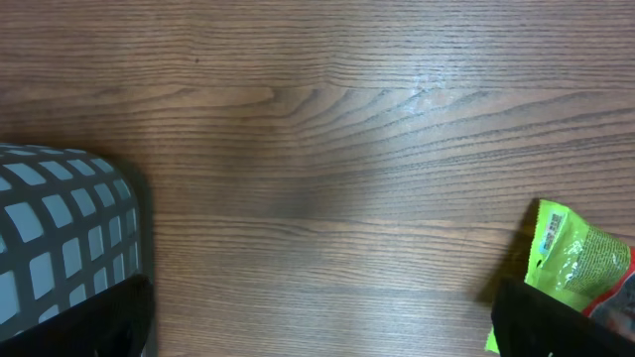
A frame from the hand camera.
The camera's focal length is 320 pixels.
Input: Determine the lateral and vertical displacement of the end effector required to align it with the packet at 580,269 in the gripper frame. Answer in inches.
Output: Shift 8.9 inches right and 4.6 inches down.
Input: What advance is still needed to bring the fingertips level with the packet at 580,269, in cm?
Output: Approximately 14.1 centimeters.
